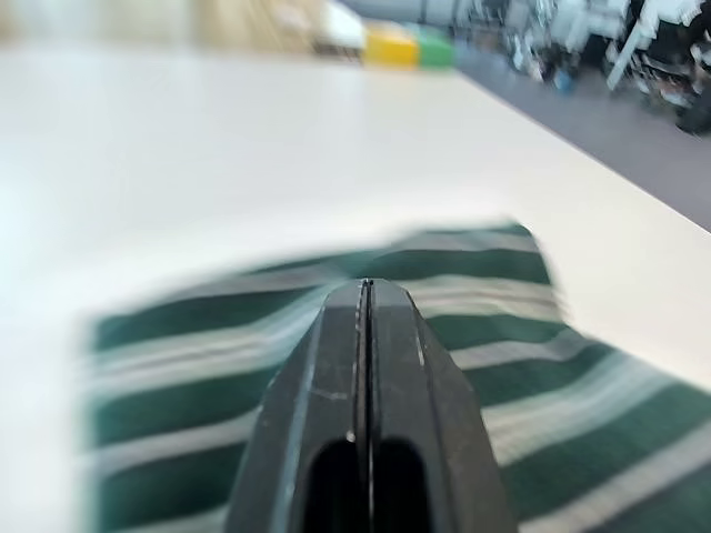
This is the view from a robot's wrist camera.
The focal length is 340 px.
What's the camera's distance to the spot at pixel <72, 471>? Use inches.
3.6

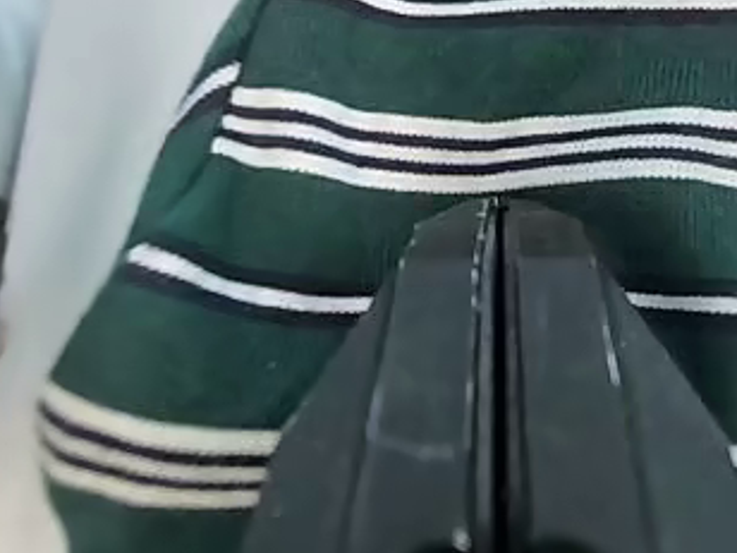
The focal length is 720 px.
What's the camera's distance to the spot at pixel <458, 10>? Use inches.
4.0

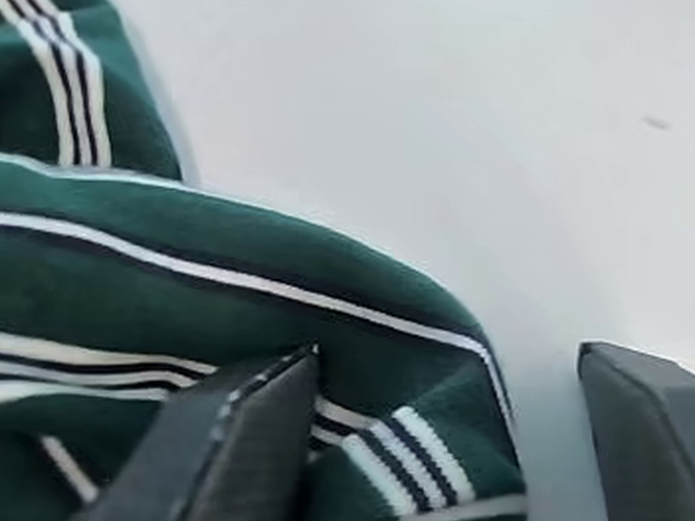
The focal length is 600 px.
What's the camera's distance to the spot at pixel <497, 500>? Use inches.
3.1

